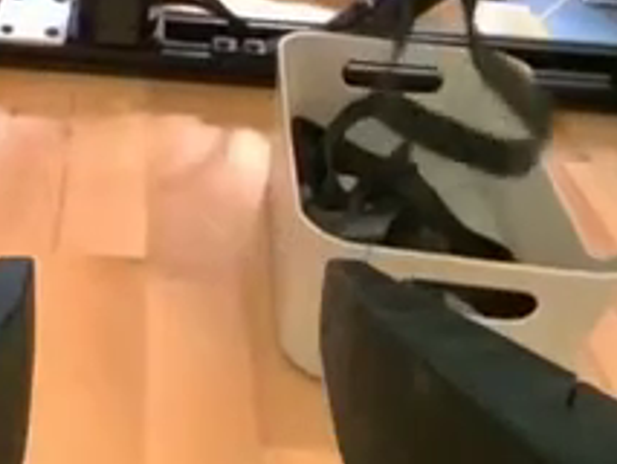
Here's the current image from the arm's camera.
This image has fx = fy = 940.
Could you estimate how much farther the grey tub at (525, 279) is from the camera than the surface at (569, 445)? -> From the viewpoint, the grey tub at (525, 279) is farther than the surface at (569, 445) by approximately 32 cm.
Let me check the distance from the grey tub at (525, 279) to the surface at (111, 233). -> Between the grey tub at (525, 279) and the surface at (111, 233), the distance is 21 cm.
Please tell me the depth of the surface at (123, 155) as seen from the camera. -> The surface at (123, 155) is at a depth of 55 cm.
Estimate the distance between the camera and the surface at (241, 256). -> The camera is separated from the surface at (241, 256) by 49 cm.
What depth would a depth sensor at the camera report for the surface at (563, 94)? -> From the lens, the surface at (563, 94) is about 69 cm away.
